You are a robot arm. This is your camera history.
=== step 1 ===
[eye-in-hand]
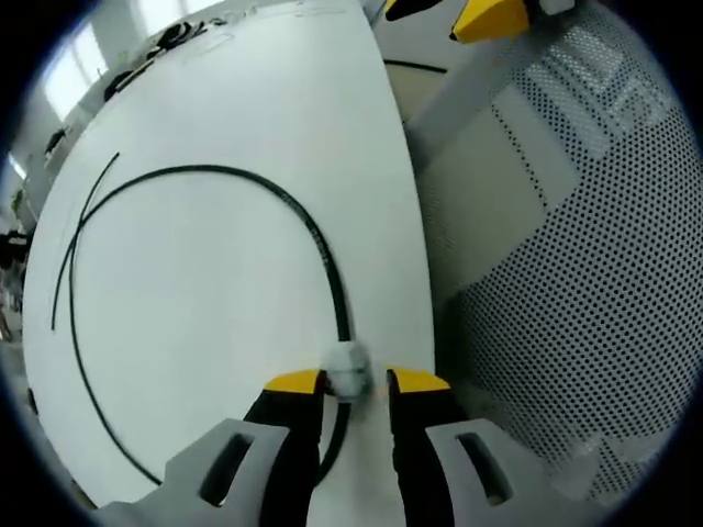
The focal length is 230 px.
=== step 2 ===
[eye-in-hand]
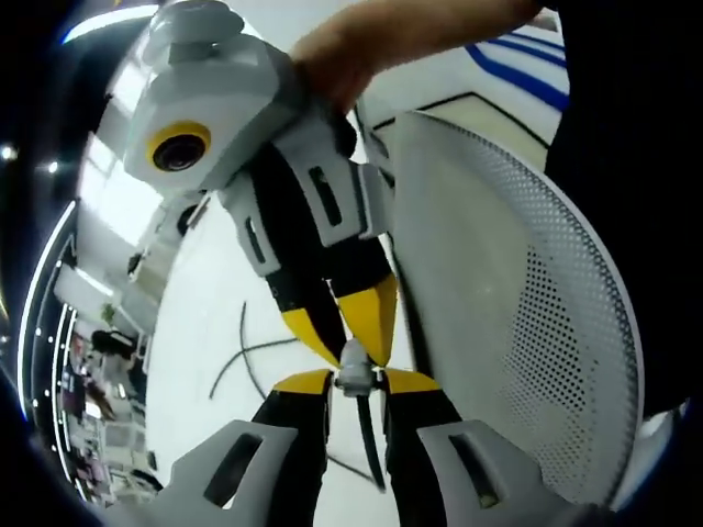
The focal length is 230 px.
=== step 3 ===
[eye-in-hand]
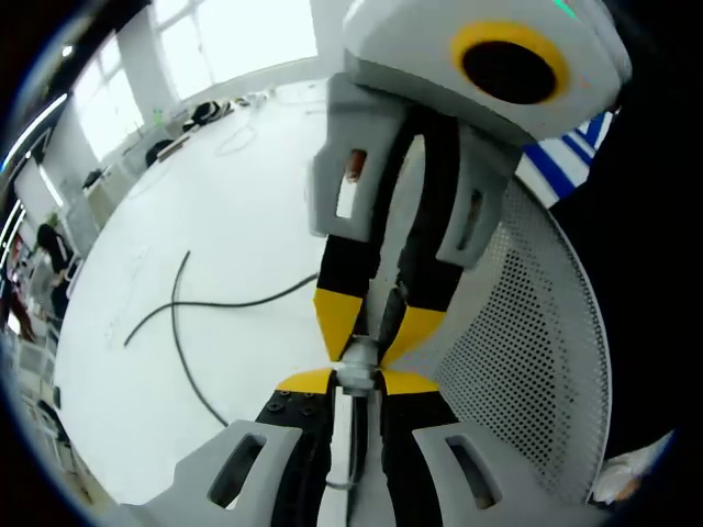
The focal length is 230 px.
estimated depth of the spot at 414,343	4.1in.
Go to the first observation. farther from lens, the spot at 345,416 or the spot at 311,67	The spot at 311,67.
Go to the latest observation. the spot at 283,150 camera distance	23.9in.
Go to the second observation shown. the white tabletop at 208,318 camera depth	22.4in.
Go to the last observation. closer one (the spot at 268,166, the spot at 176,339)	The spot at 176,339.
